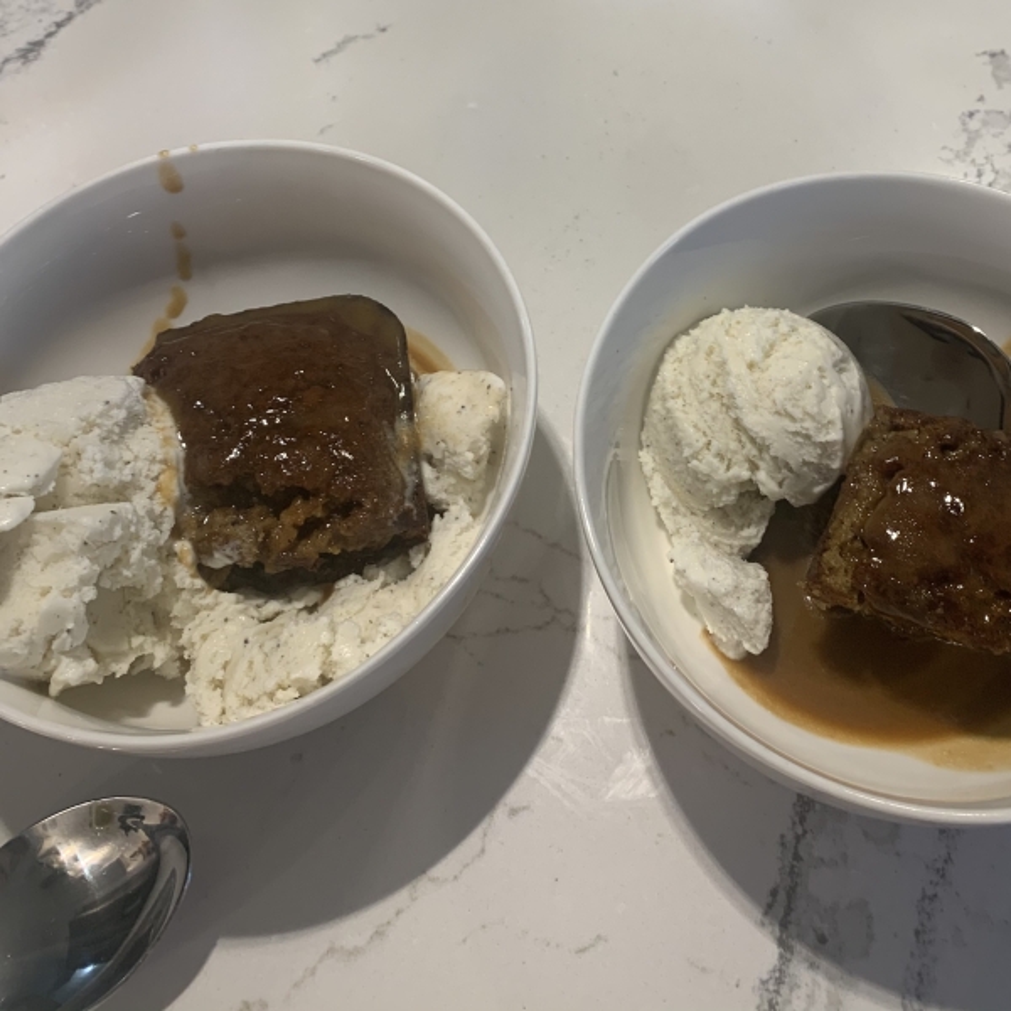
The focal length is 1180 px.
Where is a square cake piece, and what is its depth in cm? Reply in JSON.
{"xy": [294, 440], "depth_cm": 29.8}
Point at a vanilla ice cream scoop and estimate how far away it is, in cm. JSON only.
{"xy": [745, 450], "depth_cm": 30.3}
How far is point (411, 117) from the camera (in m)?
0.377
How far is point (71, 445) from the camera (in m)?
0.292
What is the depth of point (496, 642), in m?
0.310
